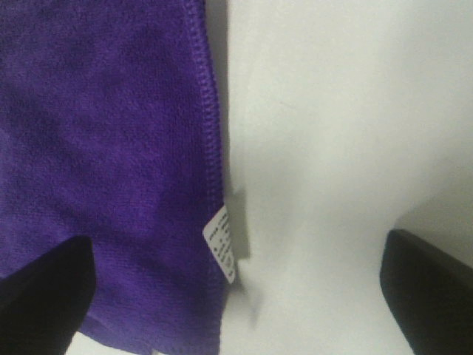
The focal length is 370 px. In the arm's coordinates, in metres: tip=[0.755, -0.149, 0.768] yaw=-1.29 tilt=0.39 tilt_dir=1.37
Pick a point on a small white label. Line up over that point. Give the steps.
Small white label: pixel (223, 251)
Going straight down, the gripper lands at: (246, 248)
Gap right in the picture ≈ -0.006 m
Gap up in the picture ≈ 0.002 m
Picture right, in the arm's axes = (cos(yaw), sin(yaw)) = (cos(-1.29), sin(-1.29)) = (0.277, -0.961)
Picture up, in the arm's axes = (-sin(yaw), cos(yaw)) = (0.961, 0.277)
Move = gap right * picture right + gap up * picture up = -0.006 * (0.277, -0.961) + 0.002 * (0.961, 0.277) = (0.000, 0.006) m
New position = tip + move = (0.755, -0.149) + (0.000, 0.006) = (0.755, -0.143) m
Distance to move = sqrt(0.000^2 + 0.006^2) = 0.006 m
Lined up before moving (within 0.02 m)? 0.006 < 0.02, so yes
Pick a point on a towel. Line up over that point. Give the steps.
Towel: pixel (103, 169)
Going straight down, the gripper lands at: (246, 248)
Gap right in the picture ≈ -0.056 m
Gap up in the picture ≈ 0.026 m
Picture right, in the arm's axes = (cos(yaw), sin(yaw)) = (cos(-1.29), sin(-1.29)) = (0.277, -0.961)
Picture up, in the arm's axes = (-sin(yaw), cos(yaw)) = (0.961, 0.277)
Move = gap right * picture right + gap up * picture up = -0.056 * (0.277, -0.961) + 0.026 * (0.961, 0.277) = (0.009, 0.061) m
New position = tip + move = (0.755, -0.149) + (0.009, 0.061) = (0.764, -0.088) m
Distance to move = sqrt(0.009^2 + 0.061^2) = 0.062 m
Lined up before moving (within 0.02 m)? 0.062 >= 0.02, so no
